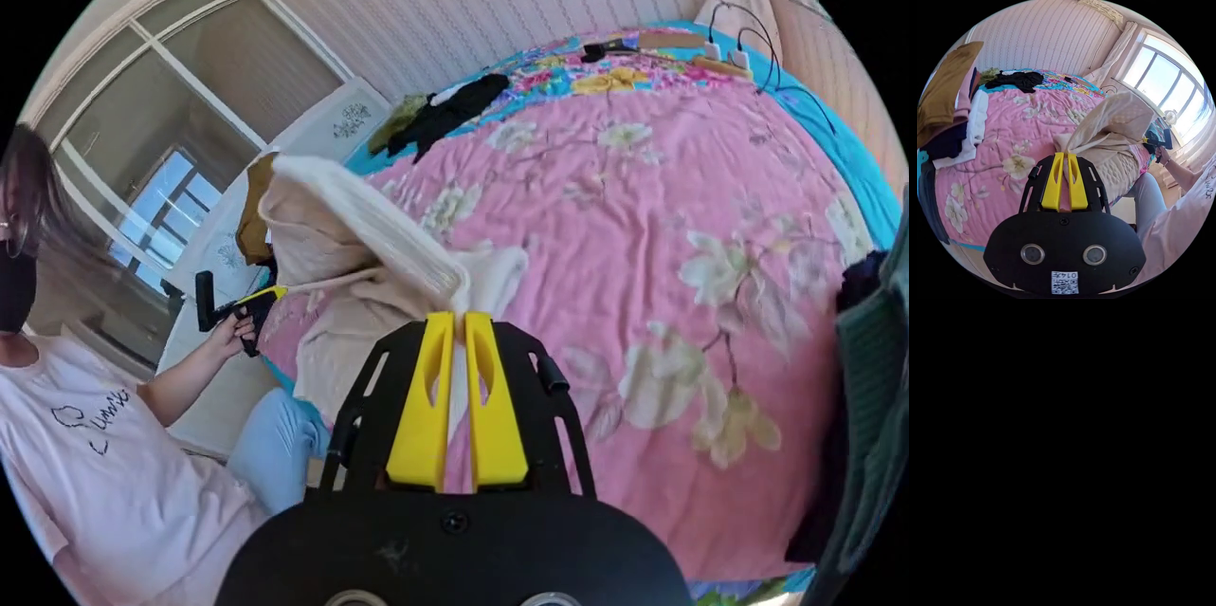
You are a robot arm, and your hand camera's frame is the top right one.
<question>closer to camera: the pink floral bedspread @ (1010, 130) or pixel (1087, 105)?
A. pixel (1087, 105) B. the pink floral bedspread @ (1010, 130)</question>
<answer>B</answer>
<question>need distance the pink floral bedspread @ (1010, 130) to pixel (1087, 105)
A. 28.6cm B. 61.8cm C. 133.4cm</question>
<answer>B</answer>
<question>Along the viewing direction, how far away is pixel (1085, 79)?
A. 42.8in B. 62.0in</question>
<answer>B</answer>
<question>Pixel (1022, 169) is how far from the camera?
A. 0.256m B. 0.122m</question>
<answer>A</answer>
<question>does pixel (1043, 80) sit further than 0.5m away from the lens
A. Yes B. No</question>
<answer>A</answer>
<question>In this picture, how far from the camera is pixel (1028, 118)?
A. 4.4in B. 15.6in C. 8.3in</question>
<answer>B</answer>
